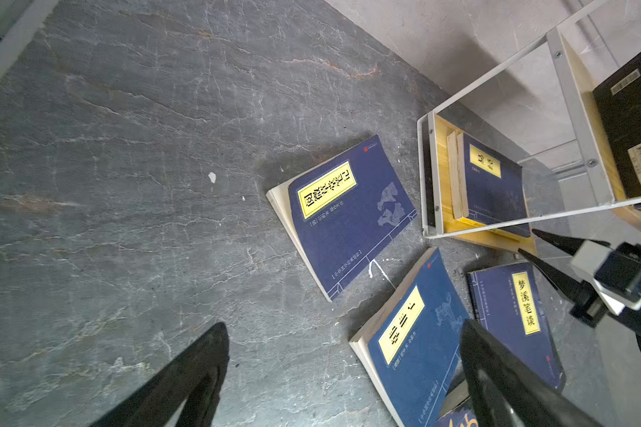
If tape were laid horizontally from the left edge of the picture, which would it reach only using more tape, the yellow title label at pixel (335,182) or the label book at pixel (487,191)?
the label book
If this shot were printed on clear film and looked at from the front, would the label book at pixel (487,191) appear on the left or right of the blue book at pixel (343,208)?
right
